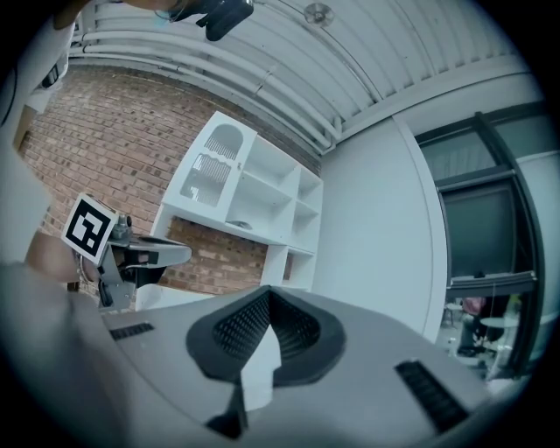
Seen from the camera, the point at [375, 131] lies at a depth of 105.1 cm.
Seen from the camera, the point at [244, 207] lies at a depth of 92.8 cm.
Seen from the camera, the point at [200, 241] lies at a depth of 79.6 cm.
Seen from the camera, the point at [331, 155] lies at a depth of 152.0 cm.
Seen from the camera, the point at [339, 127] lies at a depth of 124.8 cm.
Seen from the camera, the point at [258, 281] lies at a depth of 98.3 cm.
